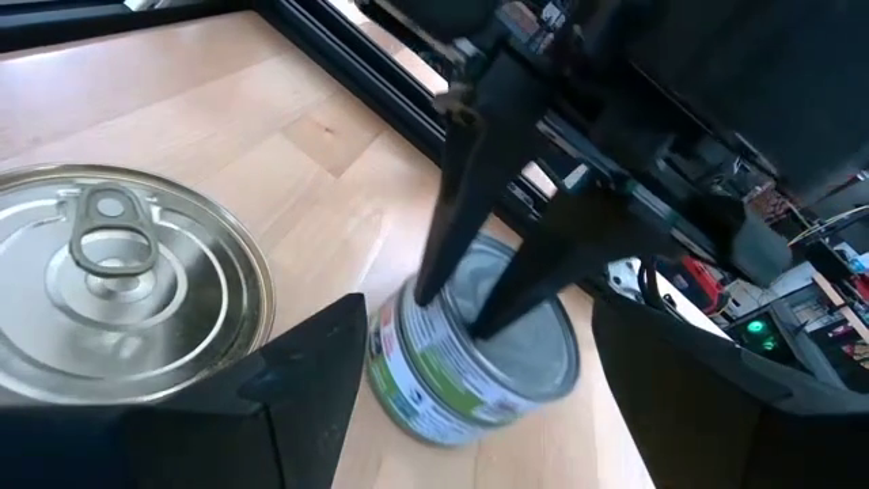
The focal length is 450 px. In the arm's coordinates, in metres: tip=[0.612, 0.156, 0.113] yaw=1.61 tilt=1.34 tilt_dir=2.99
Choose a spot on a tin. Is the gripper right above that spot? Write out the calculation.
Tin: at (137, 298)
Where the gripper would land: (283, 479)
Offset right in the picture ≈ -0.071 m
Offset up in the picture ≈ 0.016 m
Picture right, in the arm's axes = (cos(yaw), sin(yaw)) = (cos(1.61), sin(1.61)) = (-0.039, 0.999)
Picture up, in the arm's axes = (-sin(yaw), cos(yaw)) = (-0.999, -0.039)
Move = offset right * picture right + offset up * picture up = -0.071 * (-0.039, 0.999) + 0.016 * (-0.999, -0.039) = (-0.013, -0.072) m
New position = tip + move = (0.612, 0.156) + (-0.013, -0.072) = (0.599, 0.084) m
Length of the move = sqrt((-0.013)^2 + (-0.072)^2) = 0.073 m
Lined up (within 0.02 m)? 0.073 >= 0.02, so no
